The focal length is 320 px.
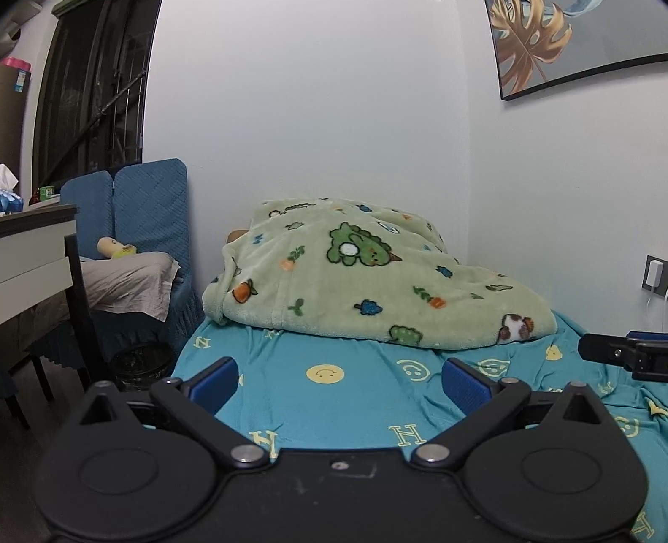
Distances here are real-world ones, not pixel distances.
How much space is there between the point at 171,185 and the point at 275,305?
77.0cm

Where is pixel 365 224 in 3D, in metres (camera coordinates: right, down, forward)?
(0.089, -0.133, 0.877)

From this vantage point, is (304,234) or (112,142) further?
(112,142)

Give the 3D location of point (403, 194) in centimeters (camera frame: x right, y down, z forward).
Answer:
(29.1, -32.6, 127.4)

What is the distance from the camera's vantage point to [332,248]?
0.78 m

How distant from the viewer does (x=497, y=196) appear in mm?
1100

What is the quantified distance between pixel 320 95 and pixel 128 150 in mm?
911

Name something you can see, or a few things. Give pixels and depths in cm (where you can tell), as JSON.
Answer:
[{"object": "dark chair", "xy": [42, 378]}, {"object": "teal bed sheet", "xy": [359, 403], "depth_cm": 44.1}, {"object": "charger", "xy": [656, 274]}, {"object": "desk", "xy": [34, 255]}, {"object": "bunched green dinosaur-print blanket", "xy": [367, 276], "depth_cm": 72.9}]

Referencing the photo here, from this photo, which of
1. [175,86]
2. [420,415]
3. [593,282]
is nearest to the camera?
[420,415]

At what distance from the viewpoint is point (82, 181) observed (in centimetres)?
98.6

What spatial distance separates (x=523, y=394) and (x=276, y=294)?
650 mm

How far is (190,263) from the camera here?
1153 mm

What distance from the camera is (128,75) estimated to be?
42.56 inches

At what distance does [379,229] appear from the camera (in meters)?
0.87

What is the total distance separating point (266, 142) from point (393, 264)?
0.76 m

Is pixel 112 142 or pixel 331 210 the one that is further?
pixel 112 142

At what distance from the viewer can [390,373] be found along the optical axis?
523mm

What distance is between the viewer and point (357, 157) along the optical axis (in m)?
1.22
